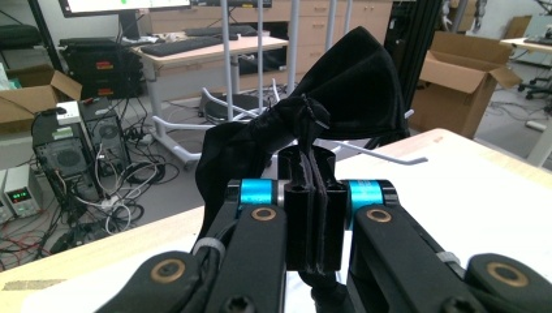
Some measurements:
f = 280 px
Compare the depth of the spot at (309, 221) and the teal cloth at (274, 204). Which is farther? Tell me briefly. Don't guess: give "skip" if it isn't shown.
skip
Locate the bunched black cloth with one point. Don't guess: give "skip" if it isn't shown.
(352, 84)
